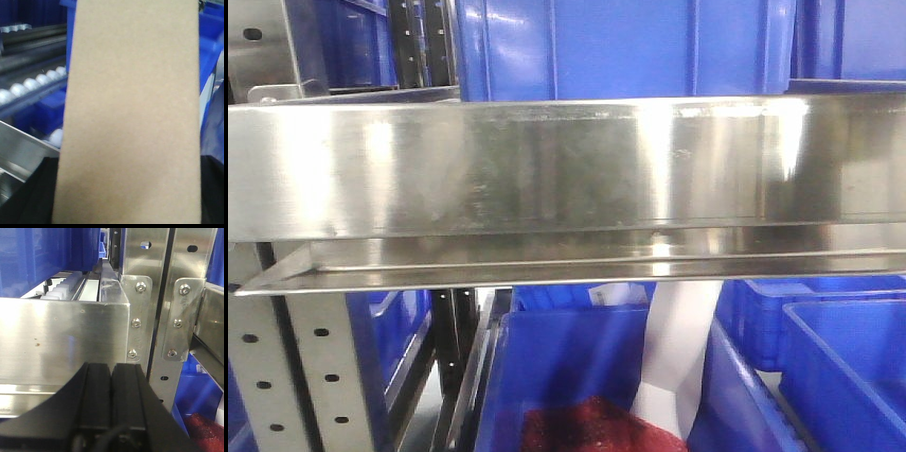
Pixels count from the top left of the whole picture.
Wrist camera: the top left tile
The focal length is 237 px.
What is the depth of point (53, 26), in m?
0.804
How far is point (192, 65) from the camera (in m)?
0.095
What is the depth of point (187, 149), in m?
0.088
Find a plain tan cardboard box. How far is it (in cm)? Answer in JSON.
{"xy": [132, 96], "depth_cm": 8.9}
